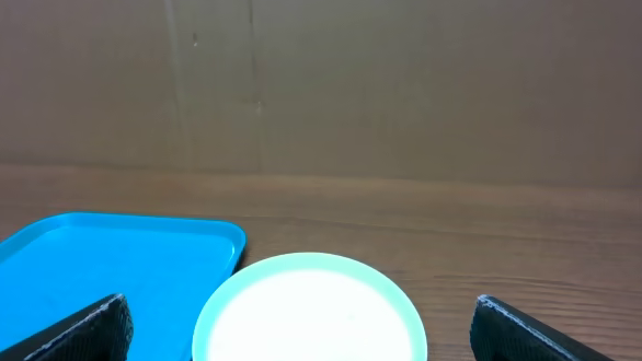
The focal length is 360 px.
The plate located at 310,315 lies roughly 244 mm from the fingertips.
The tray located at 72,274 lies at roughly 399 mm from the camera.
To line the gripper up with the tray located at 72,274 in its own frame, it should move 258 mm to the left and 188 mm down.
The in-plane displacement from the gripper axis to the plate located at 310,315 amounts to 9 mm to the right and 172 mm down.
